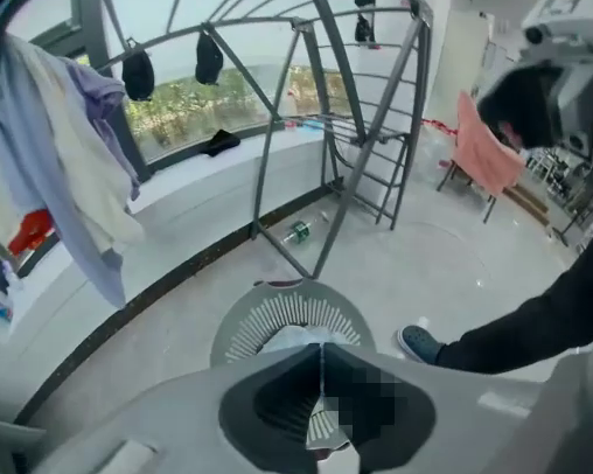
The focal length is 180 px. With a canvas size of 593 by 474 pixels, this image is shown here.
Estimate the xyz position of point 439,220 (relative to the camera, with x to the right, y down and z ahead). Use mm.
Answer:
(978, -145, 991)

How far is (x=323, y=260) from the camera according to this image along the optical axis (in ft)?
1.85

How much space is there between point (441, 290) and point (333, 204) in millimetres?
785

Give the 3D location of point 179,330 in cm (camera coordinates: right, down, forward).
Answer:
(-47.9, 35.6, 58.9)

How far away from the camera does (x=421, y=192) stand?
124.2 cm

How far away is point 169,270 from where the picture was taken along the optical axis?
0.68m

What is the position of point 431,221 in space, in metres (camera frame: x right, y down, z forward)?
(0.890, -0.129, 0.980)

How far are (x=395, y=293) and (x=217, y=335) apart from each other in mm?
672

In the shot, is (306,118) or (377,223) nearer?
(306,118)

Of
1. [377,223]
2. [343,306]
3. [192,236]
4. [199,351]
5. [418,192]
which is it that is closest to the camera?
[343,306]

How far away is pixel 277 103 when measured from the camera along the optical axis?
596mm

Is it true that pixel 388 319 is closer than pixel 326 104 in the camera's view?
Yes

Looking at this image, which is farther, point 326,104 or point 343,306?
point 326,104

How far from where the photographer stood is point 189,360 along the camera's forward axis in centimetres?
51.0

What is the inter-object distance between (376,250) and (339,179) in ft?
1.72

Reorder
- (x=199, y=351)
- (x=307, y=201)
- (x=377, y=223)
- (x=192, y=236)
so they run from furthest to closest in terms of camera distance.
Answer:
(x=307, y=201)
(x=377, y=223)
(x=192, y=236)
(x=199, y=351)

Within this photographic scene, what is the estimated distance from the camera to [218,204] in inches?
28.00

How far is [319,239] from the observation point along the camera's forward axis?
0.89m

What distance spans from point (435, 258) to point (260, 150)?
3.383 feet

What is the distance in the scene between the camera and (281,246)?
746 mm

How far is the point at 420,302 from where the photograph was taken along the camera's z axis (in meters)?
0.60

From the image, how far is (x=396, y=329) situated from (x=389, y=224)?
62.5cm

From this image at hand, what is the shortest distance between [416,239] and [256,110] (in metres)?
1.21
